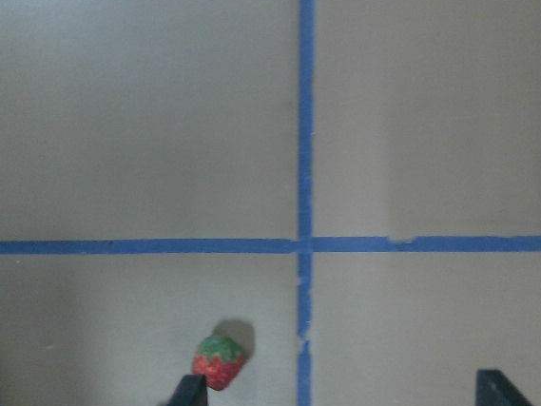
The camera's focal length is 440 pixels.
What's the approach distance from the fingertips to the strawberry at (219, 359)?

Only counting the approach direction, the strawberry at (219, 359) is forward of the fingertip plane by 109 millimeters.

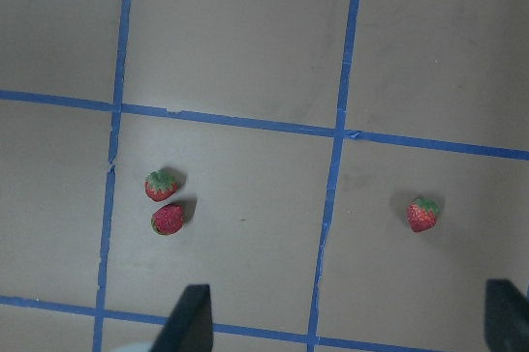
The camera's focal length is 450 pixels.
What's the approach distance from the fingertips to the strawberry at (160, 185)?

Only counting the approach direction, the strawberry at (160, 185) is forward of the fingertip plane by 305 millimeters.

